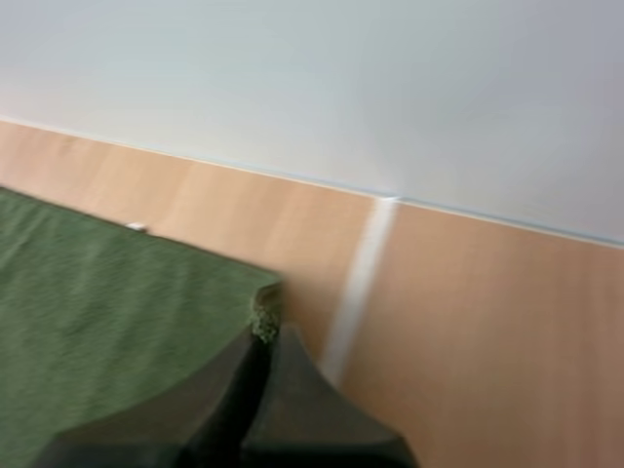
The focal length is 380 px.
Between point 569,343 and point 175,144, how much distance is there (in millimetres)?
272

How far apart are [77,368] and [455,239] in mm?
241

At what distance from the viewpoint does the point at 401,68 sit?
13.1 centimetres

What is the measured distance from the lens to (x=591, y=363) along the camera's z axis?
0.167 meters

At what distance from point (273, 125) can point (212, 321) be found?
4.65 inches

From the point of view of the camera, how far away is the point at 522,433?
16.4 centimetres

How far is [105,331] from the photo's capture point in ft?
0.787

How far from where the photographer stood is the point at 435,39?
115 mm

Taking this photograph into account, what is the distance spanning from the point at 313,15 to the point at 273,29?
0.064 feet

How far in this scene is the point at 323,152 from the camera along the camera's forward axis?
0.206 meters

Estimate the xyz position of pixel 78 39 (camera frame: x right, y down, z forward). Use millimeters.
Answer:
(-124, -103, 195)

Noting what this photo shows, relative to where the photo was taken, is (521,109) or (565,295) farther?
(565,295)

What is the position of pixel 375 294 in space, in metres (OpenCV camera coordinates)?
(0.032, 0.031, 0.204)

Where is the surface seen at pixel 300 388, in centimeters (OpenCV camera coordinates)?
(-0.3, 3.0, 7.5)

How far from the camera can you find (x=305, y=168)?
0.233m

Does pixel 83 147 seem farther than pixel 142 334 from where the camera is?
Yes

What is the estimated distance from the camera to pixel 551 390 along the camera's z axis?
0.548ft

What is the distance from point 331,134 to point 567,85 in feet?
0.332

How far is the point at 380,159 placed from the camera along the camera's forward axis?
19.0 cm

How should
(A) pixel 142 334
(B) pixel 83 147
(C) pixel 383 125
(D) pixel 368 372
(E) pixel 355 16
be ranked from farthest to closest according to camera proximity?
(B) pixel 83 147
(A) pixel 142 334
(D) pixel 368 372
(C) pixel 383 125
(E) pixel 355 16

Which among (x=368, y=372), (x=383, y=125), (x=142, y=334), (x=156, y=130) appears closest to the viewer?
(x=383, y=125)

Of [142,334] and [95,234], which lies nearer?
[142,334]

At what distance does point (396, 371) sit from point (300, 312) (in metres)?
0.060
